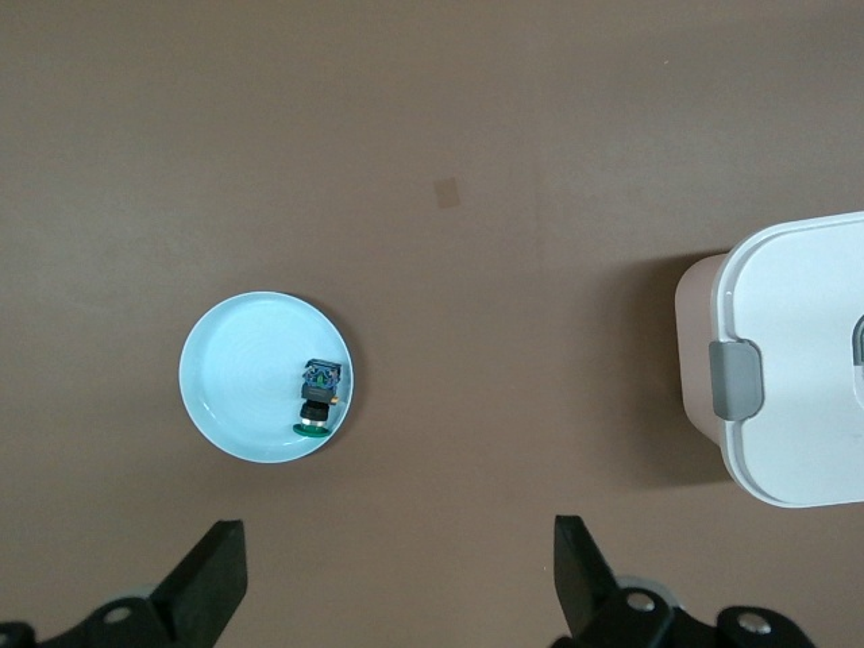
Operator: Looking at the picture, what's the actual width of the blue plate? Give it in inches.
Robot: Maybe 7.2 inches.
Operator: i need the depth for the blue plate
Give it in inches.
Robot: Estimated at 22.2 inches.
